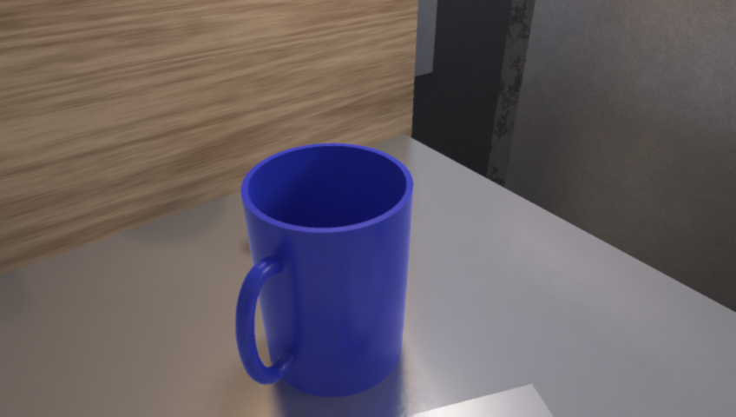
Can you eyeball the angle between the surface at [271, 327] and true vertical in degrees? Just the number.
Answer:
2
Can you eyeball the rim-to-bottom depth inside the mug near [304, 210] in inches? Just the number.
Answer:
5.1
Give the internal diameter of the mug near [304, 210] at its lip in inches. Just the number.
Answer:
3.6
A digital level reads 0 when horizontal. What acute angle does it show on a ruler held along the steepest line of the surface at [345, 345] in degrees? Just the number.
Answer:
89
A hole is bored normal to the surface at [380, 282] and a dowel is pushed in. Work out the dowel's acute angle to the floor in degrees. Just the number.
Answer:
1
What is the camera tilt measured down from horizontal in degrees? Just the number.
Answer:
34
